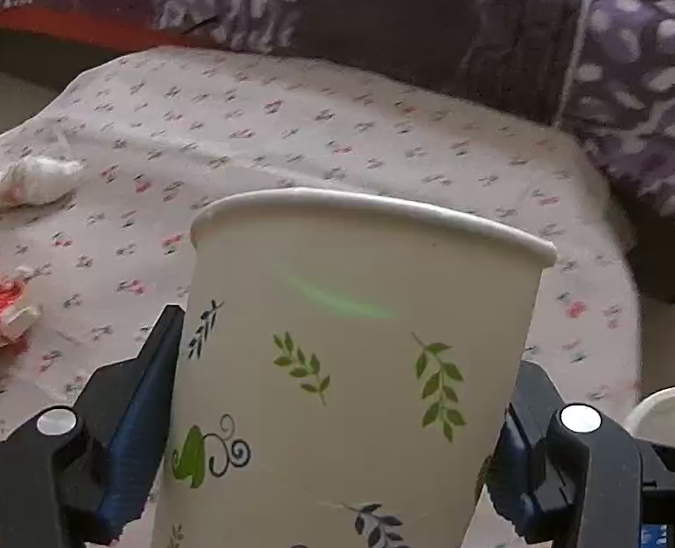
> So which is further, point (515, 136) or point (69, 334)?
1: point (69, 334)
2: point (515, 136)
2: point (515, 136)
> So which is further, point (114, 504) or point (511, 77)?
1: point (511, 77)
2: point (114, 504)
1: point (511, 77)
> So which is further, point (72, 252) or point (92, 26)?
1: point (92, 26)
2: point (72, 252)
1: point (92, 26)
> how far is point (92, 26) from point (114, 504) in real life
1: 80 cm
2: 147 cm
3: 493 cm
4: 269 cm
1: 80 cm
